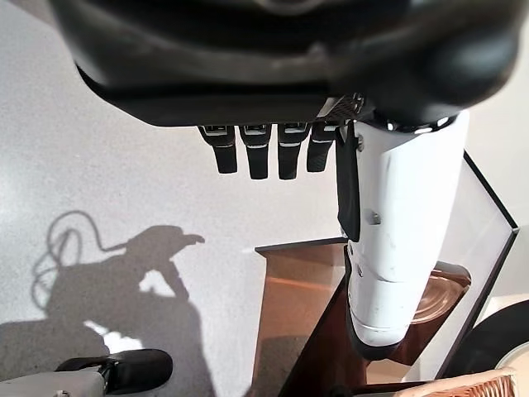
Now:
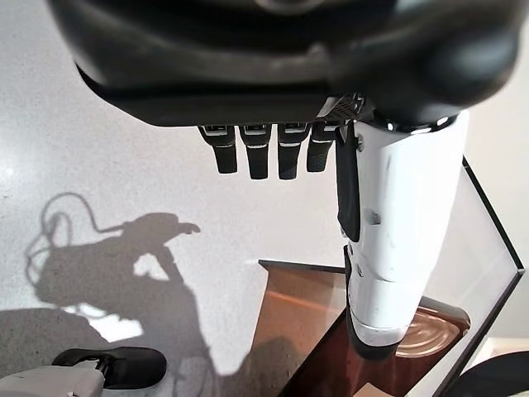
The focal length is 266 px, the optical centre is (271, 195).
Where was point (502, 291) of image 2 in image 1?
[500, 251]
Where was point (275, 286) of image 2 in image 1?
[275, 272]
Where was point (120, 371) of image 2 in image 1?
[124, 375]
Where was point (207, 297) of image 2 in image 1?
[206, 290]
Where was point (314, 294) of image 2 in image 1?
[315, 274]
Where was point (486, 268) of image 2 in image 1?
[482, 230]
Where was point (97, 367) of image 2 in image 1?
[98, 371]
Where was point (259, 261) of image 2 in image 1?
[256, 249]
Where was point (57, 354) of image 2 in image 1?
[57, 366]
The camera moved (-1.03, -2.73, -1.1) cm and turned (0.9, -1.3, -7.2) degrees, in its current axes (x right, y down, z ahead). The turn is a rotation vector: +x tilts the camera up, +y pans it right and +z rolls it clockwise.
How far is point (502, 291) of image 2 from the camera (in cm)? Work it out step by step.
Same point in image 1: (500, 251)
Lens distortion: small
Without the rotation = (500, 251) rotated by (-0.9, 1.3, 7.2) degrees = (502, 286)
Parallax in y = 286 - 291 = -5 px, too small to triangulate
Depth by eye ≈ 118.6 cm
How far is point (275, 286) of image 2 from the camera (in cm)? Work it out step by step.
Same point in image 1: (275, 272)
Lens distortion: small
Without the rotation = (275, 272) rotated by (-0.9, 1.3, 7.2) degrees = (271, 277)
Parallax in y = 277 - 286 = -9 px, too small to triangulate
Depth by eye ≈ 66.6 cm
